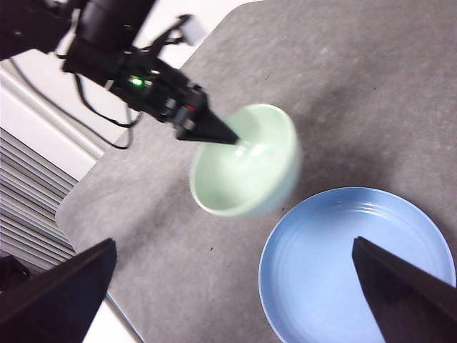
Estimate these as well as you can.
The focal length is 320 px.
Q1. The blue plate @ <311, 296>: how far in front of the fingers, along the direction the hand points?
Options: 38 cm | 81 cm | 18 cm | 171 cm
A1. 18 cm

Q2. The green bowl @ <246, 178>: how far in front of the fingers, along the direction the hand points?
Options: 15 cm | 29 cm | 7 cm
A2. 29 cm

Q3. Sideways and up-down adjustment to point the claw at the blue plate @ <311, 296>?
Options: right: 9 cm, then down: 19 cm | left: 9 cm, then down: 19 cm | left: 9 cm, then up: 19 cm | right: 9 cm, then up: 19 cm
A3. right: 9 cm, then down: 19 cm

Q4. Gripper aimed at the green bowl @ <246, 178>, within 5 cm?
Options: Yes | No
A4. No

